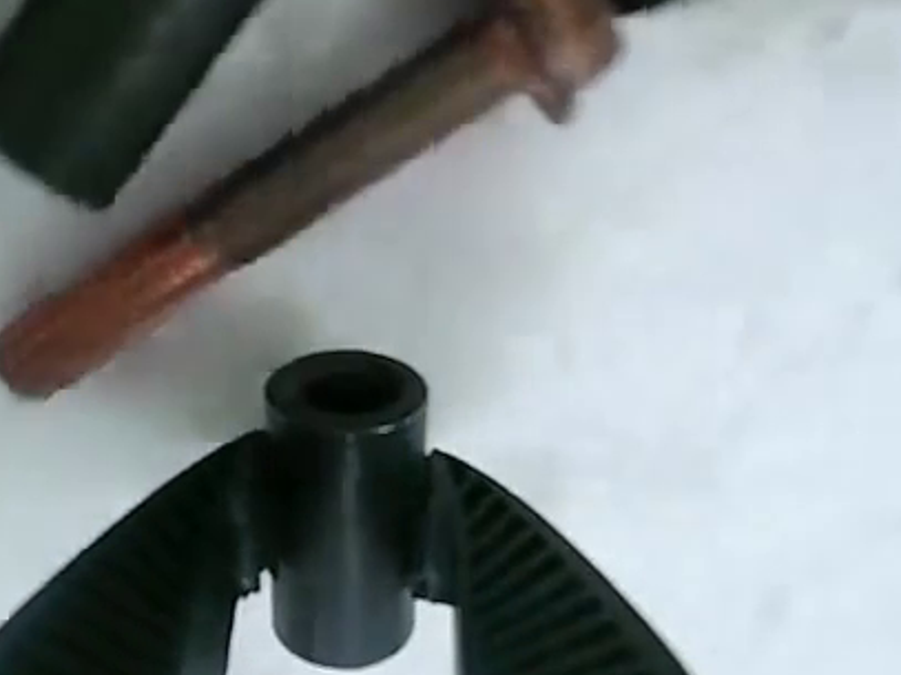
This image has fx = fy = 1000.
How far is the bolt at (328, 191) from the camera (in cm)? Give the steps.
Real span ≈ 7.9 cm
Endpoints: (33, 395), (608, 0)
Apparent span = √((608 - 33)² + (395 - 0)²) = 698 px
Distance = focal length · real span / apparent span = 1000 · 7.9 / 698 = 11.3 cm
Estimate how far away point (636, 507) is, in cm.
14.2
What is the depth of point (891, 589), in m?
0.15
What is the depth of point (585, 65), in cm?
11.0
